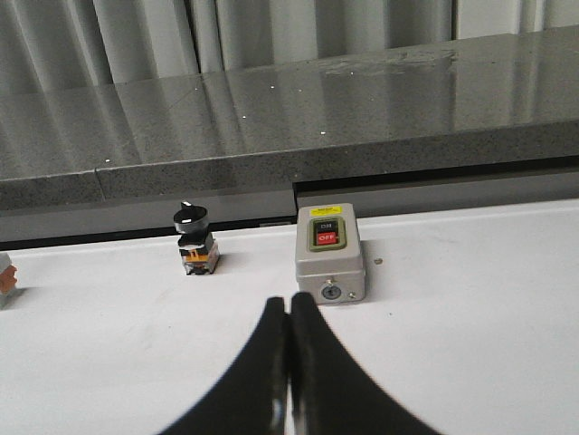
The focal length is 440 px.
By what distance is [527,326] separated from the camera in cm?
33.5

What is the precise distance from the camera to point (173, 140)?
1.894 ft

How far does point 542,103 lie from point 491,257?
209 mm

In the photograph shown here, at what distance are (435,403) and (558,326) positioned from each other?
0.390 feet

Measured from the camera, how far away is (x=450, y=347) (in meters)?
0.33

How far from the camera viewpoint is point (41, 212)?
54.8cm

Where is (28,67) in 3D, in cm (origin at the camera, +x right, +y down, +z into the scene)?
(-63.0, -33.4, 106.5)

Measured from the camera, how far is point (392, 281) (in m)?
0.41

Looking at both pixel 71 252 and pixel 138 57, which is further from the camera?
pixel 138 57

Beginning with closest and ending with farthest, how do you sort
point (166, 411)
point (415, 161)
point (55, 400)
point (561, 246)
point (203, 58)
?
1. point (166, 411)
2. point (55, 400)
3. point (561, 246)
4. point (415, 161)
5. point (203, 58)

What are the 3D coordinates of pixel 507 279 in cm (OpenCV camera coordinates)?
(18.6, 6.2, 38.7)

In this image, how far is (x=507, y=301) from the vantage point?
0.36m

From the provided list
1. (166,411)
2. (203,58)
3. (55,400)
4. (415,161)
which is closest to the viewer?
(166,411)

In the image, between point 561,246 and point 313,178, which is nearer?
point 561,246

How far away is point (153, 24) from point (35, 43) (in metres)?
0.27

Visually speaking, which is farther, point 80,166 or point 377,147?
point 80,166

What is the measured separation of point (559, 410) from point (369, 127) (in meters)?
0.33

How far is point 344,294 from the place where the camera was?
381 millimetres

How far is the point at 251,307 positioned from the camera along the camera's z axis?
40.4 centimetres

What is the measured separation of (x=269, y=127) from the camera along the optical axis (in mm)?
570

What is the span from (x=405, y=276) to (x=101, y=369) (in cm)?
27.1

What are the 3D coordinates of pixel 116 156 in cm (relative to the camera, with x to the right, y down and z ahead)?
(-21.7, -6.3, 54.6)

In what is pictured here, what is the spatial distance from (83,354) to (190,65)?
0.78 metres
